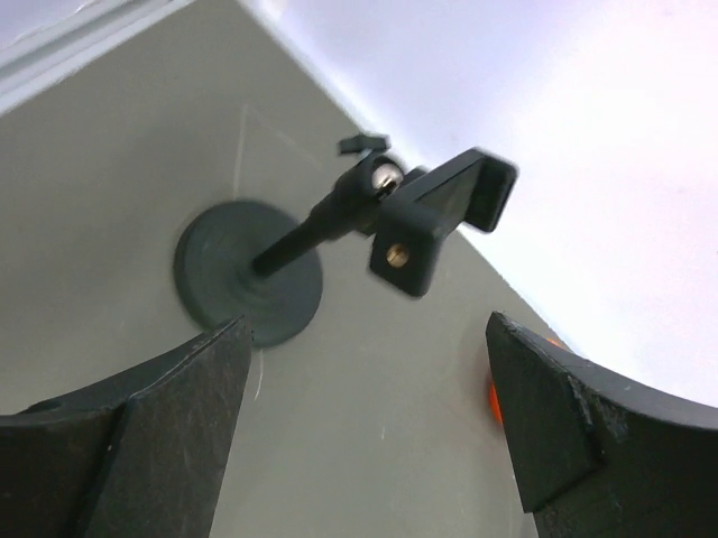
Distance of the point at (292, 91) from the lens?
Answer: 408 mm
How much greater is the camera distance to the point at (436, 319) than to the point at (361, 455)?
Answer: 91 mm
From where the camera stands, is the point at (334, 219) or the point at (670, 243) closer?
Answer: the point at (334, 219)
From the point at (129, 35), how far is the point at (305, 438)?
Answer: 332 mm
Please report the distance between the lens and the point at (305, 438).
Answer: 321 mm
